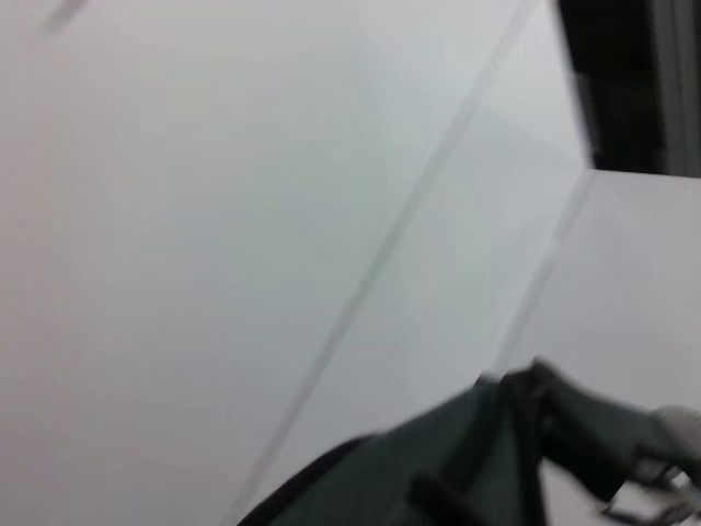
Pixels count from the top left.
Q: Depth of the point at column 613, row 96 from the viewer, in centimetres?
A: around 296.3 cm
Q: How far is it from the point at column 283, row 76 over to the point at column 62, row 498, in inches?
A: around 15.4 in
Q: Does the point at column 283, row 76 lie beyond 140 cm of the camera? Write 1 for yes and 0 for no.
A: 0
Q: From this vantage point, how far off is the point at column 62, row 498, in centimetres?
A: around 51.4 cm
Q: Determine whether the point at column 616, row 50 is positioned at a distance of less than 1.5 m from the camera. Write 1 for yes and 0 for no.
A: 0
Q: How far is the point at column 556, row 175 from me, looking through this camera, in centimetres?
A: around 106.3 cm
